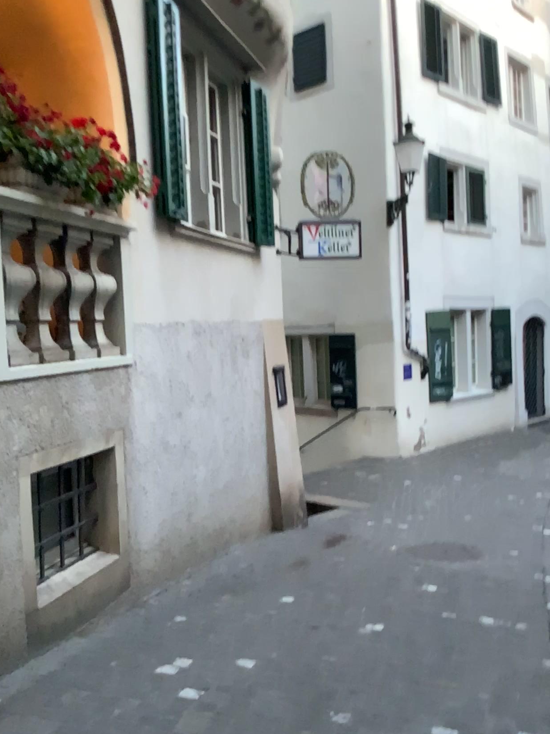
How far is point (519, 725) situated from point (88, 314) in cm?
311

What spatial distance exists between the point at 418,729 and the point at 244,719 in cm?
72

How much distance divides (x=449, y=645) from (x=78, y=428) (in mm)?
2412

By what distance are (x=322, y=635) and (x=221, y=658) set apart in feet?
2.15

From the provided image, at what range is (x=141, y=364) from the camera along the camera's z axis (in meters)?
4.82

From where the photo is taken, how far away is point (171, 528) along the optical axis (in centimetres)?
500

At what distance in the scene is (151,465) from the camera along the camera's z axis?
487 cm

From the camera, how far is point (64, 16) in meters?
4.31

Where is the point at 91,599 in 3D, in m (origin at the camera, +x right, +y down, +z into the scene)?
(-1.07, 1.35, 4.15)

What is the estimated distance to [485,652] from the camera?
3836 millimetres

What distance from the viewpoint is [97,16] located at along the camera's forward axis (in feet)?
14.5

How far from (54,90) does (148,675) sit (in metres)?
3.53

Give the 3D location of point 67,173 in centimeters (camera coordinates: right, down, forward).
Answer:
(-107, -100, 367)

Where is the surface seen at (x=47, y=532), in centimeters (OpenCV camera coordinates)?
(-126, 91, 394)

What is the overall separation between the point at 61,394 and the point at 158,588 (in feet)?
5.42

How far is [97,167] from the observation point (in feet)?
12.7

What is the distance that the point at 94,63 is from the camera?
455 cm

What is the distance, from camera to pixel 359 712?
10.0 ft
